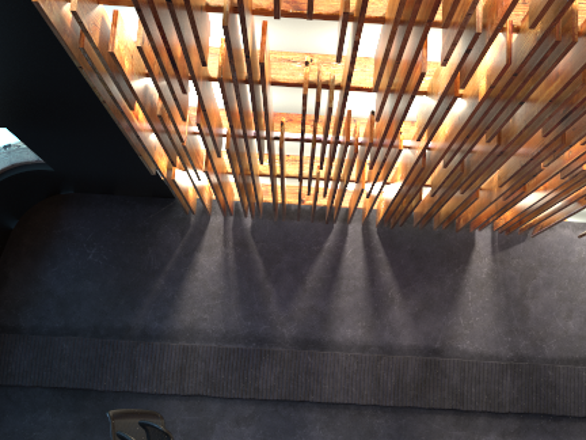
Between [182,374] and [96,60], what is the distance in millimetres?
5866

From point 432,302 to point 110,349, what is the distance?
3008 mm

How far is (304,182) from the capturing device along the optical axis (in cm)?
1327

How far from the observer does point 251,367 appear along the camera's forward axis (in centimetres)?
1135

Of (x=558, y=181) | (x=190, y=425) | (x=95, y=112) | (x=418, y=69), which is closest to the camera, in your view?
(x=418, y=69)

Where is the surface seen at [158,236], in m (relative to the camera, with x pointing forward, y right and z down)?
(11.52, -1.27, 0.14)

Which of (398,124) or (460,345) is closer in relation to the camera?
(398,124)

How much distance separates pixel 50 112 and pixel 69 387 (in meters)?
4.32

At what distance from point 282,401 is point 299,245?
1.42m

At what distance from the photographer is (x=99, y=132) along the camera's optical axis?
26.9 ft

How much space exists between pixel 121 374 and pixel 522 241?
3.95 metres

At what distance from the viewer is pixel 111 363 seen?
1135 cm

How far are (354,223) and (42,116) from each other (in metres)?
4.42

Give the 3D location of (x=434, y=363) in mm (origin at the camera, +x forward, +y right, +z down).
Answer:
(11356, 1326, 1312)

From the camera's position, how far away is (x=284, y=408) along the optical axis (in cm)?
1133

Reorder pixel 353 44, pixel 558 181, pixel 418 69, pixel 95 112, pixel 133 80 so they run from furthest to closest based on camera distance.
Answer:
pixel 558 181
pixel 95 112
pixel 133 80
pixel 418 69
pixel 353 44

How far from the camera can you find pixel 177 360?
37.2 ft

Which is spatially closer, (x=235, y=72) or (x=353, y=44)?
(x=353, y=44)

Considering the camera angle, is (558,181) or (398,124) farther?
(558,181)

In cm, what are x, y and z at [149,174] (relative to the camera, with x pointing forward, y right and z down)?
(992, -117, -38)

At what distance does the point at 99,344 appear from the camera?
1137 centimetres

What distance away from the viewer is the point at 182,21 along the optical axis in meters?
5.07

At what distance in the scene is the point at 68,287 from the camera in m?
11.5
